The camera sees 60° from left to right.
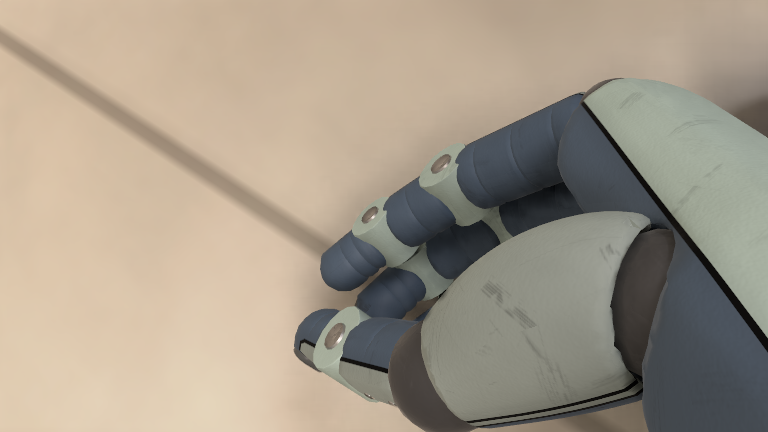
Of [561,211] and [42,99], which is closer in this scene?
[561,211]

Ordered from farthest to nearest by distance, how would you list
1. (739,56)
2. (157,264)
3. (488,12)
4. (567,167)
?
(157,264)
(488,12)
(739,56)
(567,167)

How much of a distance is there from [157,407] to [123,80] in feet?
0.37

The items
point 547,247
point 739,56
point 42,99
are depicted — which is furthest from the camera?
point 42,99

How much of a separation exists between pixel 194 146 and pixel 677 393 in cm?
18.1

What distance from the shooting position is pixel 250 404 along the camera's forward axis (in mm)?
194

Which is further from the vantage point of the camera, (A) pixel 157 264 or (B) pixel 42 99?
(B) pixel 42 99

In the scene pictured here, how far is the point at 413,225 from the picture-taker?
146mm

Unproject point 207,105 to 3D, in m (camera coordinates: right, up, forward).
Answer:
(-0.058, 0.036, 0.219)

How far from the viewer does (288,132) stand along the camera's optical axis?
8.15 inches

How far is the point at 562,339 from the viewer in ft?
0.26

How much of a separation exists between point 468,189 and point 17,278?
175 millimetres

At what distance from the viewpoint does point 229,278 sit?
0.20 m

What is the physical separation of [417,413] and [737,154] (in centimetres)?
5.7

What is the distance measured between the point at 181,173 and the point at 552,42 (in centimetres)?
12.3

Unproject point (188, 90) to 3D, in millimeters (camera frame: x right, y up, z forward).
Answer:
(-66, 42, 222)

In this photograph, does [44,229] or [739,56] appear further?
[44,229]

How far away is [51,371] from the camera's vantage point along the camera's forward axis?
0.22 m

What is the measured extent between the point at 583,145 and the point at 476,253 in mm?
59

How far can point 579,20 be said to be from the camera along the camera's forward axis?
7.24 inches

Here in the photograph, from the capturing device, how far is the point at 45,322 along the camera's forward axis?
22.3 centimetres

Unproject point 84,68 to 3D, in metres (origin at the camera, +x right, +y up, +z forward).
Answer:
(-0.108, 0.053, 0.239)

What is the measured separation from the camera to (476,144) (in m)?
0.14
